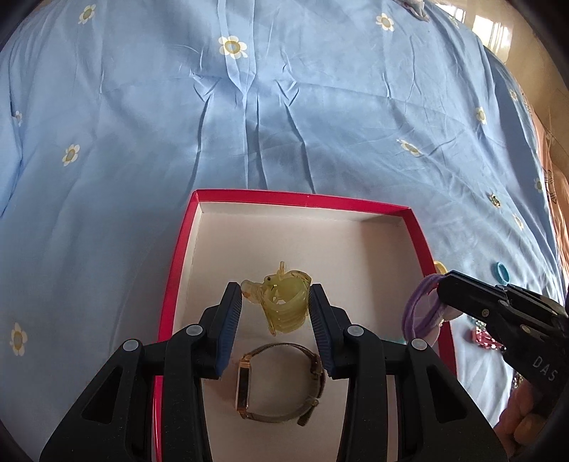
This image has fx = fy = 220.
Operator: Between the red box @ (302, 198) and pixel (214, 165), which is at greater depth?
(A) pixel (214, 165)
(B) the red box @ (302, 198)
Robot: A
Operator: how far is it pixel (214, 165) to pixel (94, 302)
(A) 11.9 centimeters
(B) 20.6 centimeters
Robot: B
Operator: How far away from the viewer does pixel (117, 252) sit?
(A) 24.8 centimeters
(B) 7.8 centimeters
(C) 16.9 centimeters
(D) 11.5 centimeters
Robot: C
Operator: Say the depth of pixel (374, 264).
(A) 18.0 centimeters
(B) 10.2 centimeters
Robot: A
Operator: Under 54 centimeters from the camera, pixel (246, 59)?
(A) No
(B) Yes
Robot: B
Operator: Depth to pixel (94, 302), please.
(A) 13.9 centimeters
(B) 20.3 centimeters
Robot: A
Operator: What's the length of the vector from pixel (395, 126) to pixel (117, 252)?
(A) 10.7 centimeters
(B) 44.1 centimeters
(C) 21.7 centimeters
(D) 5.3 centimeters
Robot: B
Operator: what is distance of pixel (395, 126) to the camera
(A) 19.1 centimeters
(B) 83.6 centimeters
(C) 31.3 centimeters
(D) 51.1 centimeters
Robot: C
